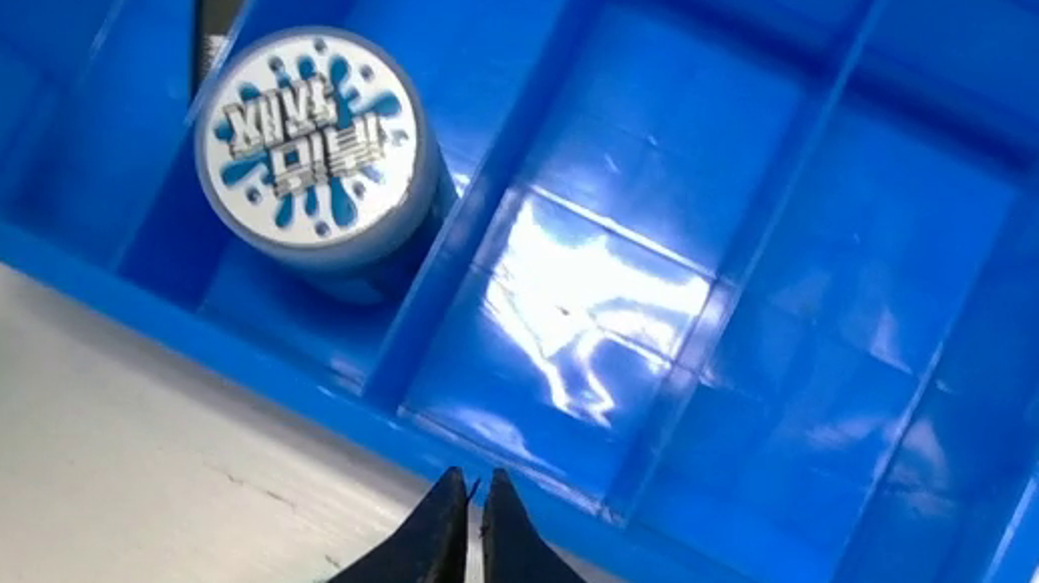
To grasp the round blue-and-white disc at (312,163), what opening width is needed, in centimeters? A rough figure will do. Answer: 7 cm
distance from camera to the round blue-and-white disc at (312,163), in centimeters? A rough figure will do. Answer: 21 cm
